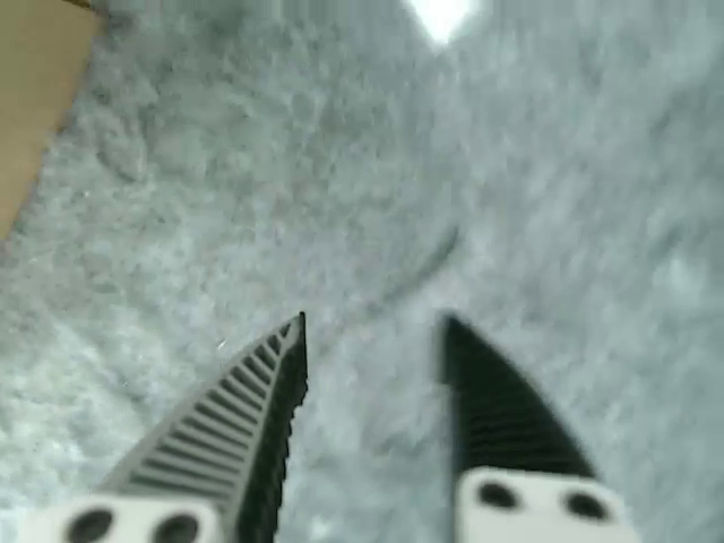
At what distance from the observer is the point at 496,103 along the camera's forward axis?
0.14m

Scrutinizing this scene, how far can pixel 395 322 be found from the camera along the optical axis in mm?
161

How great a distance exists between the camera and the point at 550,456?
84 millimetres

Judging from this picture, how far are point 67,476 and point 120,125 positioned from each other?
0.14 metres

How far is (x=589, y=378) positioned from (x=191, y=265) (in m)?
0.13

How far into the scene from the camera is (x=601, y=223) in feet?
0.49

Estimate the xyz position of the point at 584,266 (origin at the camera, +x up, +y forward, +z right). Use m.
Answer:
(0.002, 0.152, 0.067)

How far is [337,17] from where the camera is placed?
136 millimetres

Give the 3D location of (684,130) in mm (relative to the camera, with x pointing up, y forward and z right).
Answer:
(39, 140, 89)

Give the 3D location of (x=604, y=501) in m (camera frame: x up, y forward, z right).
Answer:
(-0.032, 0.072, 0.035)

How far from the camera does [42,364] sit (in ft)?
0.60

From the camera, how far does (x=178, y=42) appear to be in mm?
141

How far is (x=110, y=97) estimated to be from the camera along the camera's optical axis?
0.15 m

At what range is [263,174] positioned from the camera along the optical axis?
15.1cm

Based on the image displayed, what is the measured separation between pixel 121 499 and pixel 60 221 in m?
0.12

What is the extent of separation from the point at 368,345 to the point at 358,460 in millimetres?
44

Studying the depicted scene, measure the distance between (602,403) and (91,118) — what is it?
181mm

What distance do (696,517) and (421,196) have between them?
150 millimetres
